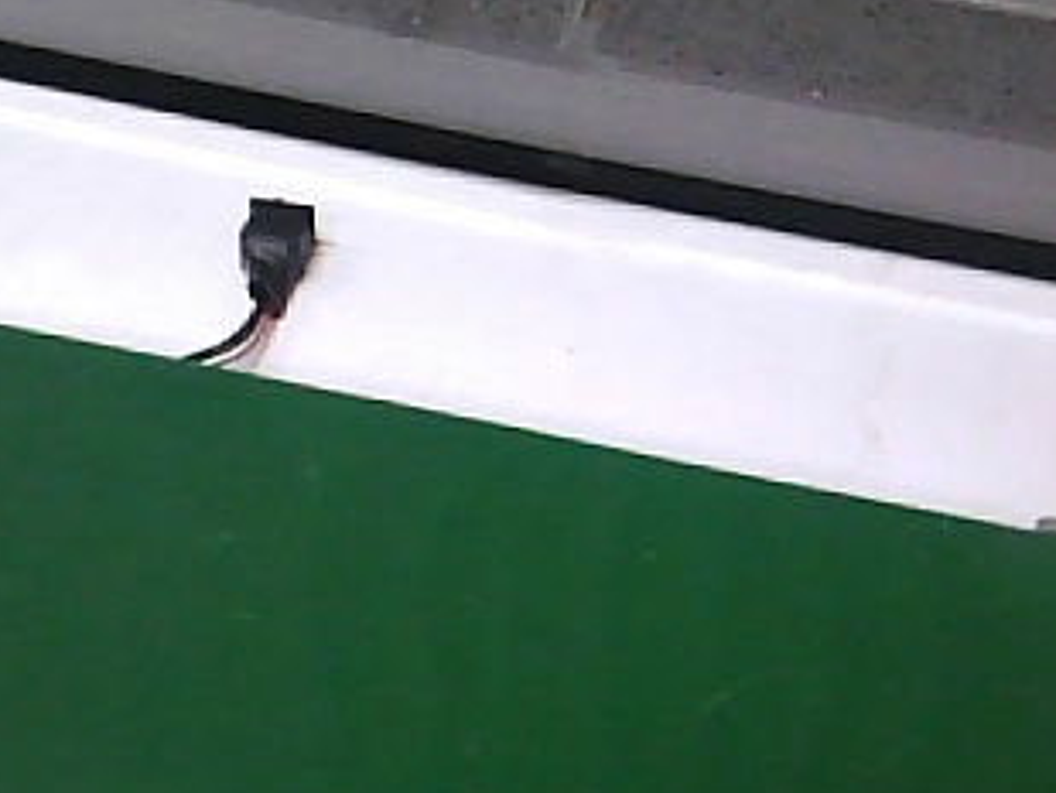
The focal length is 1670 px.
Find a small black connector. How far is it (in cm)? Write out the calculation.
Position in the image: (281, 227)
Opposite edges: (276, 199), (276, 319)
Size in the image = 319 - 199 = 120 px
True size: about 3.8 cm
Distance = focal length * true size / size in the image = 1670 * 3.8 / 120 = 52.9 cm
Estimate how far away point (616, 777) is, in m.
0.329
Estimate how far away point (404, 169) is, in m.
0.540
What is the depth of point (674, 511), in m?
0.369
